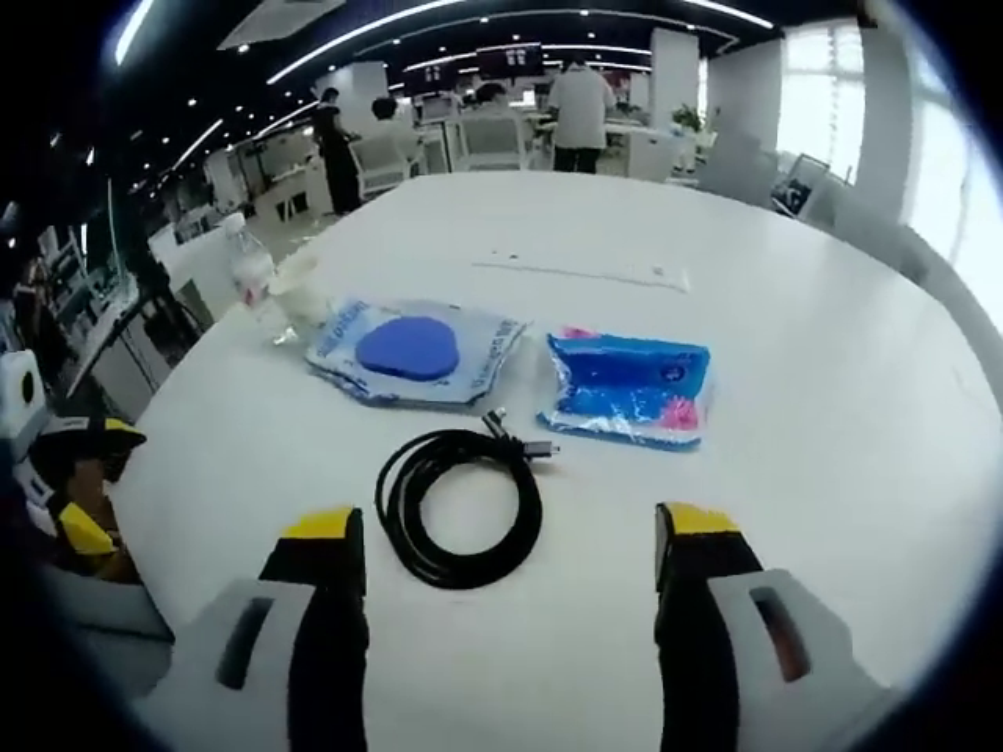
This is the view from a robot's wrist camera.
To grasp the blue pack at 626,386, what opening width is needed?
Something like 7.9 cm.

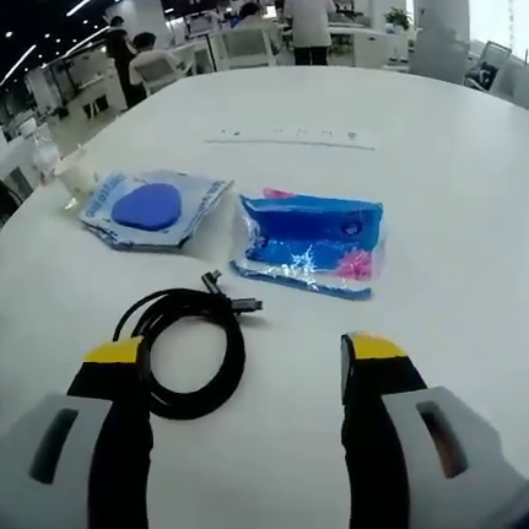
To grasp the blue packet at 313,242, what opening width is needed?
Something like 8.0 cm.

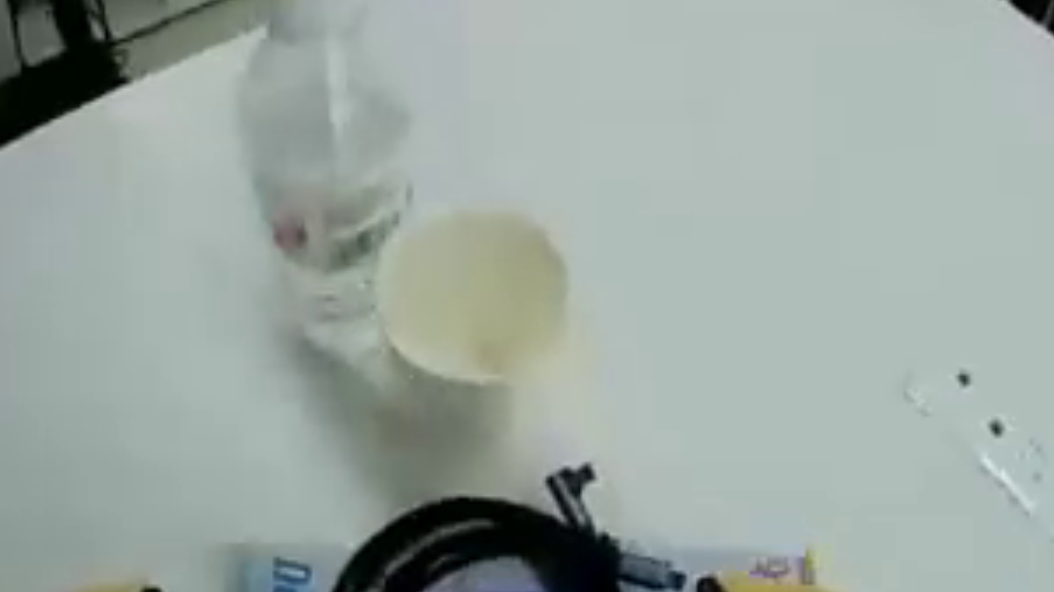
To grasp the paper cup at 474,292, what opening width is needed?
Something like 6.1 cm.

